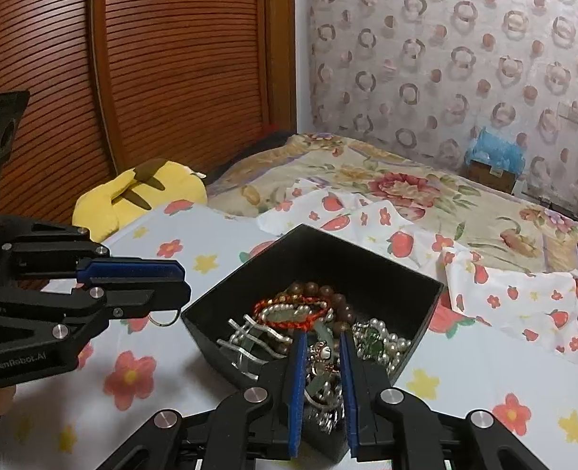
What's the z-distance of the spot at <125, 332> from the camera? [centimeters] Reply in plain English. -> Maybe 23.7 cm.
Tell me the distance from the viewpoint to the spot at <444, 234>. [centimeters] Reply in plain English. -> Around 79.3 cm.
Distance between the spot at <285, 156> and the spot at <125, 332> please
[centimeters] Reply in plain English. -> Approximately 103.3 cm.
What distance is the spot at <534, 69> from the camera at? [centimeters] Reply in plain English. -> The spot at <534, 69> sits about 105.4 cm away.
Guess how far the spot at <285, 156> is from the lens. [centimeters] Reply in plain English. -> Depth: 117.5 cm.
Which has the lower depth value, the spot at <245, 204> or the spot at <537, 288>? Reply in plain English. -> The spot at <537, 288> is closest.
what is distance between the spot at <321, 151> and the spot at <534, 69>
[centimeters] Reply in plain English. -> Estimated: 143.3 cm.
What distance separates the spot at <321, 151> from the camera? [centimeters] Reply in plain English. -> Somewhere near 124.6 cm.
